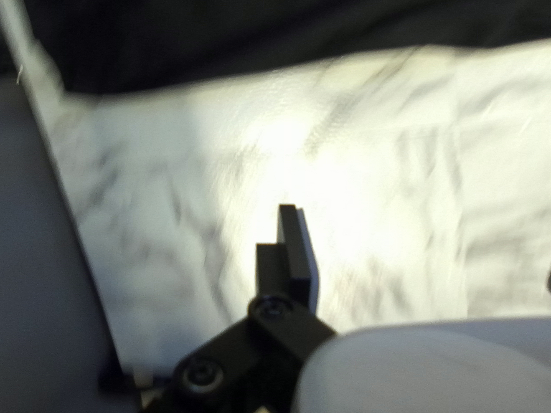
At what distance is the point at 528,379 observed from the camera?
0.227 ft

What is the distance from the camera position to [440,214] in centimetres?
43.7

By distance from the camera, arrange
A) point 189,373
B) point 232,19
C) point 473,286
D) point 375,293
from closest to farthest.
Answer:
point 189,373 < point 232,19 < point 473,286 < point 375,293

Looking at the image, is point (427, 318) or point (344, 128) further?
point (427, 318)

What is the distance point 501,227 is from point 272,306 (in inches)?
15.02

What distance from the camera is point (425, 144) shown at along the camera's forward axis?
41.9 centimetres

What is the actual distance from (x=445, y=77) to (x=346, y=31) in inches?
3.57

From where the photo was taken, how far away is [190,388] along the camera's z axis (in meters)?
0.09

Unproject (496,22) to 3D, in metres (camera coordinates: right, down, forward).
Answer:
(0.168, -0.141, 0.366)

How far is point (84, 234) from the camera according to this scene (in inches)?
22.95

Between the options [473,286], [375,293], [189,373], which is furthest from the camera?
[375,293]

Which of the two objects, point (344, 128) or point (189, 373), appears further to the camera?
point (344, 128)

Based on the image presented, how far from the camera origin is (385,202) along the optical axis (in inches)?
17.65

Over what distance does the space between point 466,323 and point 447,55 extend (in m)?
0.36

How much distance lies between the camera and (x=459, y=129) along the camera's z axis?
406 millimetres

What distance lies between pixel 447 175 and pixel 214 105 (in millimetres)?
235

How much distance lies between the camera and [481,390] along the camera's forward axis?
6.7 cm

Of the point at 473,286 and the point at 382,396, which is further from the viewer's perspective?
the point at 473,286

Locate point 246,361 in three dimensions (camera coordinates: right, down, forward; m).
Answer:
(-0.006, 0.033, 0.094)

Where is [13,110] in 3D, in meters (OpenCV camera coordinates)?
(-0.323, -0.118, 0.539)

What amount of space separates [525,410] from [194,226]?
480mm

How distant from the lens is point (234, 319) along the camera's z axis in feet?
1.82

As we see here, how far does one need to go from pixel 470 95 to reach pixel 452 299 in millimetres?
198
